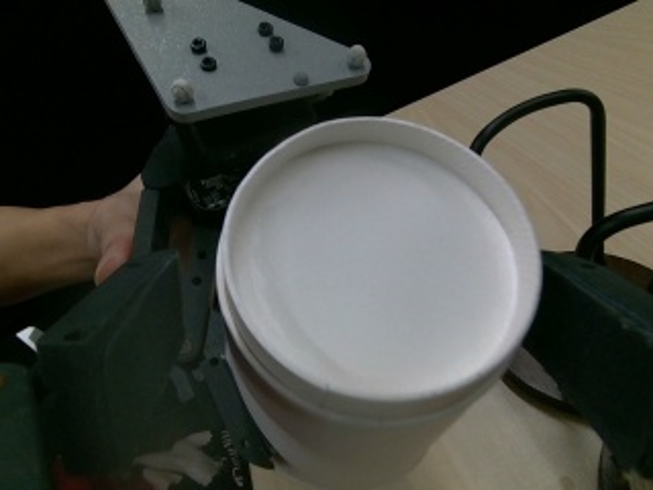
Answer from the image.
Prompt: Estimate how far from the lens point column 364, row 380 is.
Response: 7.9cm

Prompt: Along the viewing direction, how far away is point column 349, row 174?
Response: 9.9cm

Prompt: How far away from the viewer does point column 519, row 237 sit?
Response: 9.5cm

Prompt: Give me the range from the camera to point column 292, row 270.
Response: 9.0cm

